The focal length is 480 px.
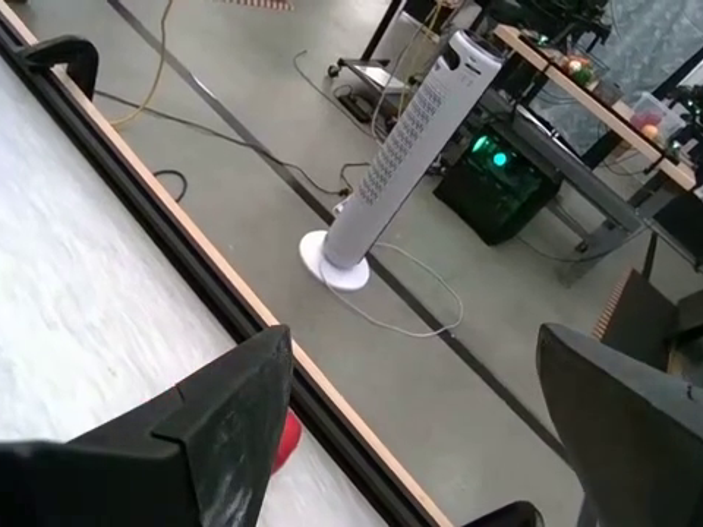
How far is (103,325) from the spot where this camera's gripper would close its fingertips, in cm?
30.6

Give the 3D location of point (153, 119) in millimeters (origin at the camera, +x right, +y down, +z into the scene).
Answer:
(-858, -626, 2105)

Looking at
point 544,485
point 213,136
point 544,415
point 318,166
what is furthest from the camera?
point 318,166

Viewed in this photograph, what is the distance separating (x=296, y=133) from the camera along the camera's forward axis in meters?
2.622

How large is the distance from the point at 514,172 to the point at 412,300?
1.078 metres

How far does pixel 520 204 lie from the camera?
2632 millimetres

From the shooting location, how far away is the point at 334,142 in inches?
109.03

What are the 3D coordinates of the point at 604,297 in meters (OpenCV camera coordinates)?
(1.654, 0.224, 3.041)

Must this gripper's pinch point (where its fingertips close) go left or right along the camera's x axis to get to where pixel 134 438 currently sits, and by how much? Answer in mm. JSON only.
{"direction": "left", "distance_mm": 42}

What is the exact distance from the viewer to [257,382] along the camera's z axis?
8.2 centimetres

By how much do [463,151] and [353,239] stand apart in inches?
50.14

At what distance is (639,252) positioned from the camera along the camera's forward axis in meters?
4.023

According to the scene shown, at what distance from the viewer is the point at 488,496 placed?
1.528 metres

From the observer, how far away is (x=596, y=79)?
8.263ft

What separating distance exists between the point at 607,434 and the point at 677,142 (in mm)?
3168

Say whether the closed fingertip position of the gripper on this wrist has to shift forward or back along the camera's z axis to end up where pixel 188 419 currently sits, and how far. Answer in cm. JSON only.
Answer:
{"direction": "back", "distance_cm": 4.3}

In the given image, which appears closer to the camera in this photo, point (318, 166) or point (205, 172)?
point (205, 172)

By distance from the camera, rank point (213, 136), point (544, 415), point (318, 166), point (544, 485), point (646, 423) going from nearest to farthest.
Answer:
point (646, 423) < point (544, 485) < point (544, 415) < point (213, 136) < point (318, 166)

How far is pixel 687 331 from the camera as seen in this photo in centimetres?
315.3

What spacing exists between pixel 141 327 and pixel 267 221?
5.419 ft

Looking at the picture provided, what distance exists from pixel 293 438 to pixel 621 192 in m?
3.418

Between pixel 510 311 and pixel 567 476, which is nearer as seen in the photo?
pixel 567 476

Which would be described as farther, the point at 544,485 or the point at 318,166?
the point at 318,166

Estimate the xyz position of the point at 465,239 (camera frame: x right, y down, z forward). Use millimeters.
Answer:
(643, -136, 2671)

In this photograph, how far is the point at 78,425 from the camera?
29.5 cm

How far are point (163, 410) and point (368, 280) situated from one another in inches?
76.88

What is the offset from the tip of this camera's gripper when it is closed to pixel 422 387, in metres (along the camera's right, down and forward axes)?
(0.246, 0.432, 1.622)
